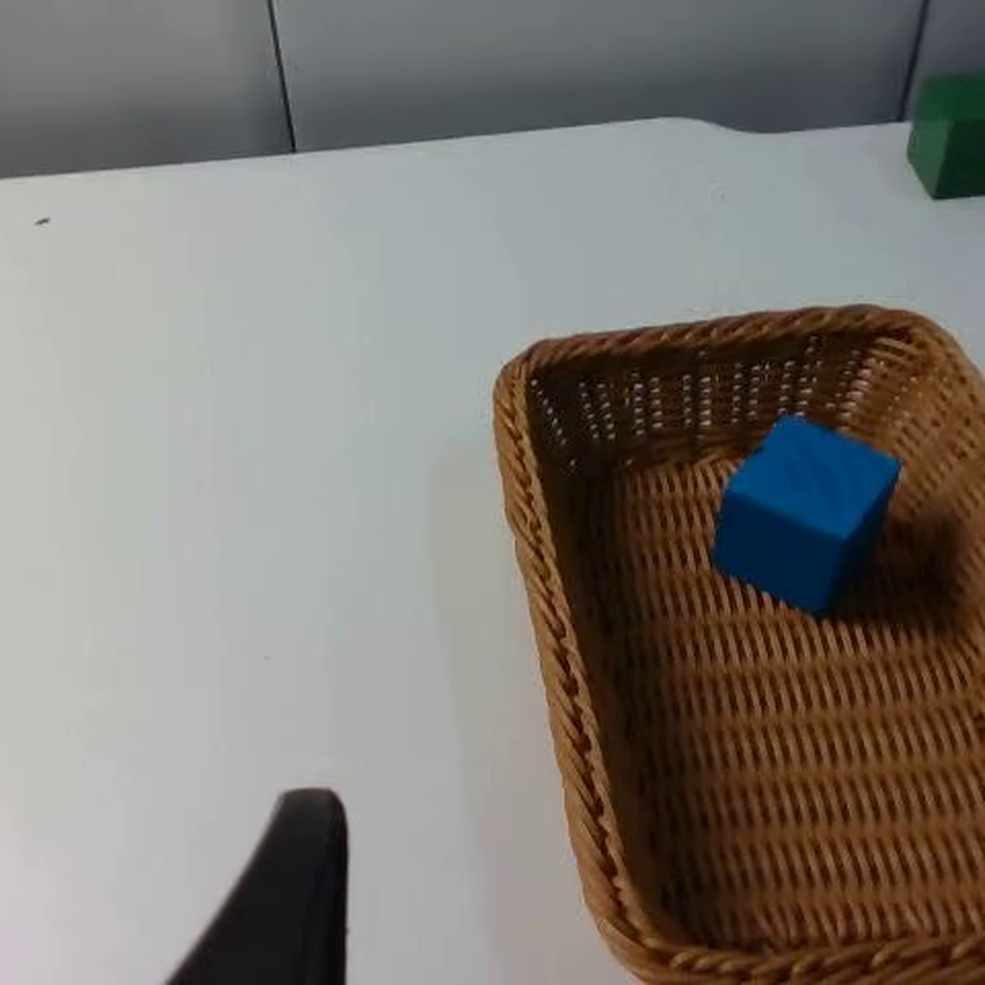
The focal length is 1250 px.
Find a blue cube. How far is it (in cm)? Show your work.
Position in the image: (799, 514)
Opposite edges: (765, 591), (838, 434)
Span in pixels = sqrt((838 - 765)**2 + (591 - 434)**2) = 173 px
Physical span ~ 6.9 cm
Distance = focal length * physical span / span in pixels = 1250 * 6.9 / 173 = 49.9 cm
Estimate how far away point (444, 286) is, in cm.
71.2
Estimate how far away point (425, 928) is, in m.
0.45
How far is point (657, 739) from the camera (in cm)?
48.5
